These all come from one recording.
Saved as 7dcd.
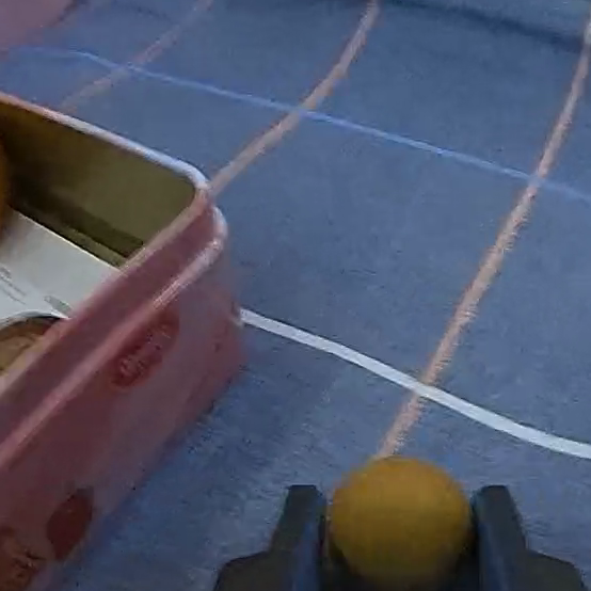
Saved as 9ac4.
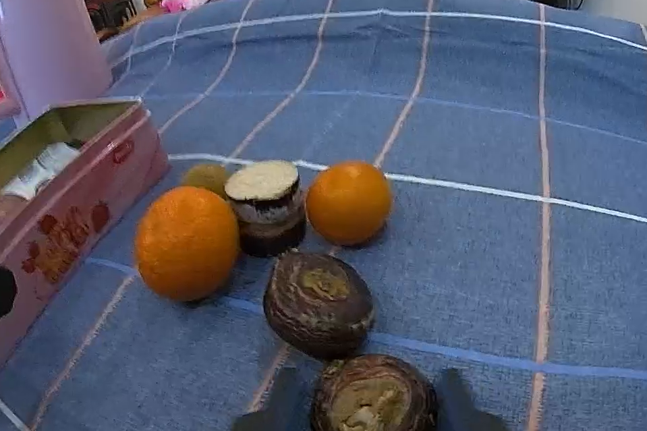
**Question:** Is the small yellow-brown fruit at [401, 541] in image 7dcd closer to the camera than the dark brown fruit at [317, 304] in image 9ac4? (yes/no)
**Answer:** yes

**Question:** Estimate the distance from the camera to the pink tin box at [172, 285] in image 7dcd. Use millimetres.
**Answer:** about 118 mm

